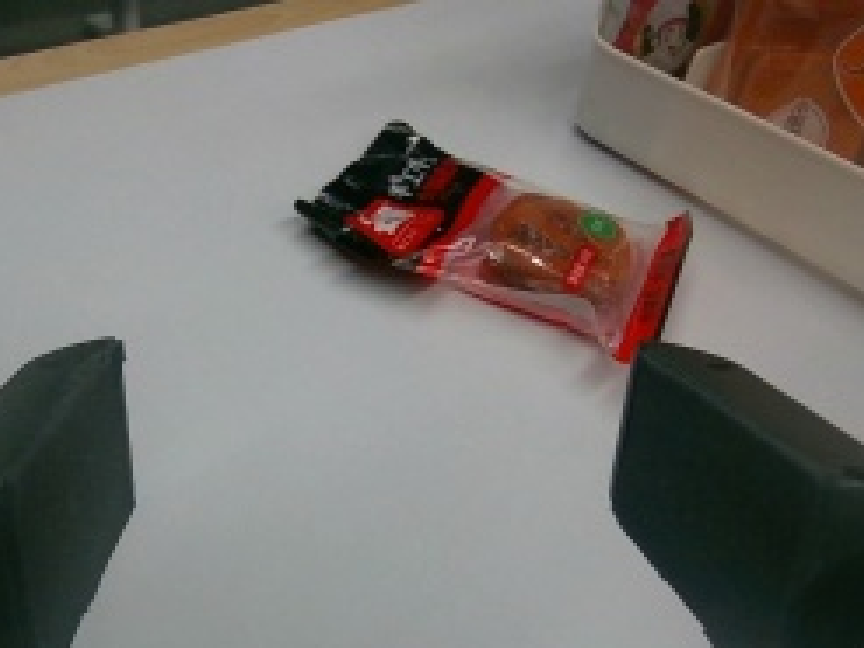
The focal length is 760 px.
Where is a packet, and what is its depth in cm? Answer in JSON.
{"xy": [428, 215], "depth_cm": 32.6}
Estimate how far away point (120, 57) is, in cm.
42.0
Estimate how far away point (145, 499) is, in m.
0.227
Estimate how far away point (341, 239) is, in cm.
30.2
